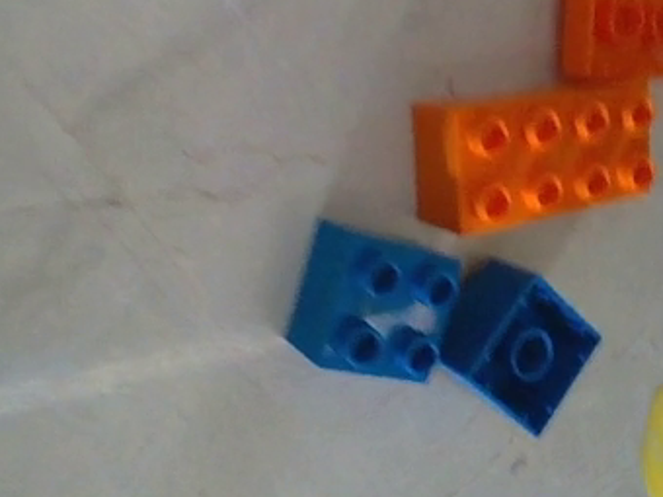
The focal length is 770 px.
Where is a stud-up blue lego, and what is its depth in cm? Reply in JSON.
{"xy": [375, 301], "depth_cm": 17.6}
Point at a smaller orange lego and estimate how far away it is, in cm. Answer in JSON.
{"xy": [506, 162], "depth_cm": 18.6}
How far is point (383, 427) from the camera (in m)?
0.204
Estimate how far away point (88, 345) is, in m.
0.170
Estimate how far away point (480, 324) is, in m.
0.190
